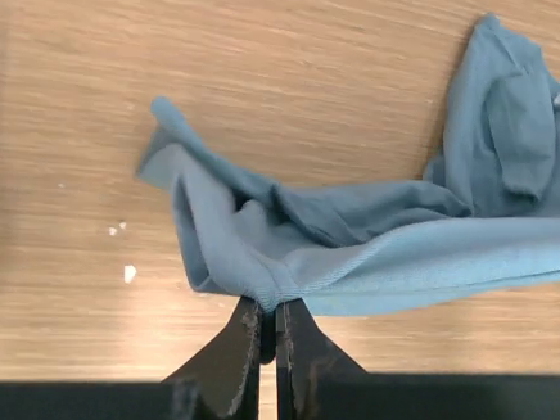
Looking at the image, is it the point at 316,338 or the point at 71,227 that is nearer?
the point at 316,338

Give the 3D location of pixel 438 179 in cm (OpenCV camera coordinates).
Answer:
(17.7, -3.4, 56.4)

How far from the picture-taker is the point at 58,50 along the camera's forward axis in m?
0.466

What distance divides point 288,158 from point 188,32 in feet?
0.519

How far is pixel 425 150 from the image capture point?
1.902 ft

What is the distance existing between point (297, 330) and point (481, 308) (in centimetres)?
53.1

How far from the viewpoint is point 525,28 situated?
0.651 meters

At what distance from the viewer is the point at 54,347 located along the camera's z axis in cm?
43.4

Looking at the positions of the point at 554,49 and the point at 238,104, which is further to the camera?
the point at 554,49

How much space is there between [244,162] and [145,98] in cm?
11.2

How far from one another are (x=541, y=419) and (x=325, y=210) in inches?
18.06

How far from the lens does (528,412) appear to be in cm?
3.2

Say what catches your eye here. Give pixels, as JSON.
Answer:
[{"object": "t-shirt", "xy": [412, 235]}]

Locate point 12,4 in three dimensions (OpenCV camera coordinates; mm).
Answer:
(-239, -183, 459)

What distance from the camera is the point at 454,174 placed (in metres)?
0.555

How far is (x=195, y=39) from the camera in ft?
1.669

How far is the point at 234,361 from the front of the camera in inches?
3.54

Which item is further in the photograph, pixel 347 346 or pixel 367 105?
pixel 367 105
